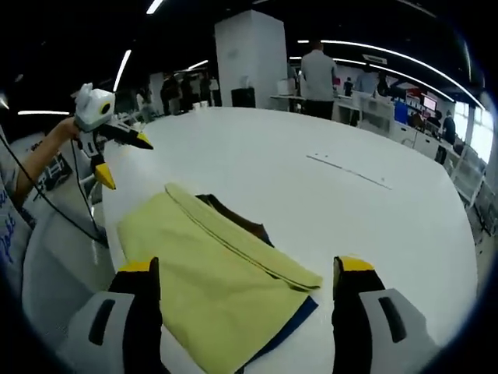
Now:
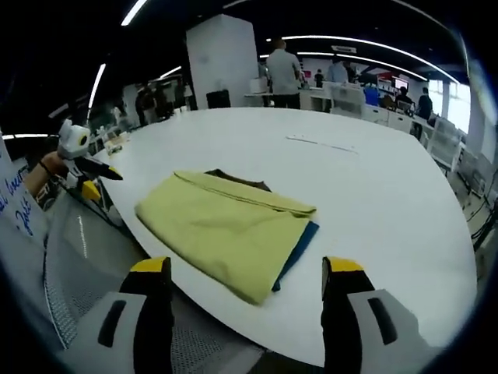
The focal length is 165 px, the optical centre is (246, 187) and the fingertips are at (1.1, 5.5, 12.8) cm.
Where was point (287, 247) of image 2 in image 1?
[269, 333]
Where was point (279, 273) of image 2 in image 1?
[248, 360]
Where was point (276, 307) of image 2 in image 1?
out of view
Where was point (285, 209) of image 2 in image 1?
[282, 276]
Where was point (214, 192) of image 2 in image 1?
[201, 227]
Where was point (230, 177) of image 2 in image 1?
[224, 209]
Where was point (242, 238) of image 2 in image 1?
[221, 308]
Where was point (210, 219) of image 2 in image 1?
[189, 266]
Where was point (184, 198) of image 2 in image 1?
[167, 226]
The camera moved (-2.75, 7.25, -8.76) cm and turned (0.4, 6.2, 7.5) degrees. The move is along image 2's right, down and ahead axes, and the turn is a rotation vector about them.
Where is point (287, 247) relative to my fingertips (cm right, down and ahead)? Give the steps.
Same point in image 1: (269, 333)
Lens distortion: too large to triangulate
Depth by eye ≈ 21.8 cm
Right of the camera ≈ 5.8 cm
Down from the camera ≈ 8.5 cm
From the fingertips = (right, down, depth) − fingertips = (5.8, 8.5, 21.8) − (1.1, 5.5, 12.8) = (4.7, 3.0, 9.0) cm
Would closing now pinch that exact spot? no
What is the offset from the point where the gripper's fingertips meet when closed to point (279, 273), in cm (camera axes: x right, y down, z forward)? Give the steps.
Same point in image 1: (248, 360)
Lens distortion: too large to triangulate
Depth by eye ≈ 19.3 cm
Right of the camera ≈ 4.4 cm
Down from the camera ≈ 11.3 cm
From the fingertips = (right, down, depth) − fingertips = (4.4, 11.3, 19.3) − (1.1, 5.5, 12.8) = (3.3, 5.8, 6.5) cm
Would closing now pinch that exact spot? no
